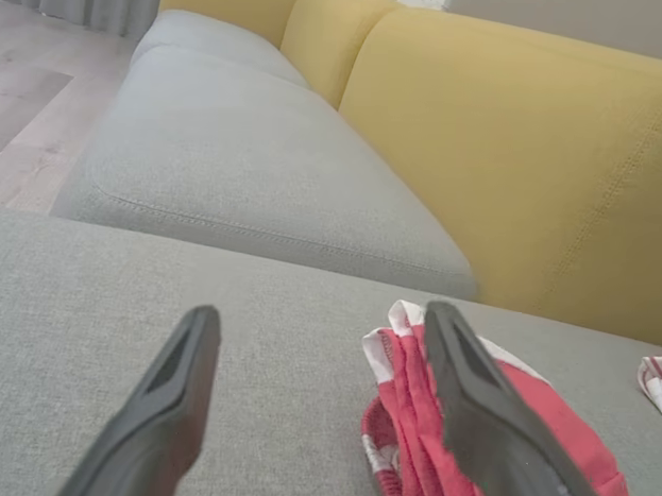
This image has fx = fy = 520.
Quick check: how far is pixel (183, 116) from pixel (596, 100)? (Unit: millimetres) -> about 592 millimetres
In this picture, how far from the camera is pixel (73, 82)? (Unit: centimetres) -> about 211.9 centimetres
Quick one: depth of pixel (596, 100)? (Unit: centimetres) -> about 70.7 centimetres
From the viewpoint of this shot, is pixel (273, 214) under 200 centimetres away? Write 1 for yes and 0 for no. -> 1
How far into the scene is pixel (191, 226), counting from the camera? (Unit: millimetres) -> about 584 millimetres
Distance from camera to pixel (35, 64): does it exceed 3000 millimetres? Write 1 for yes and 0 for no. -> 0
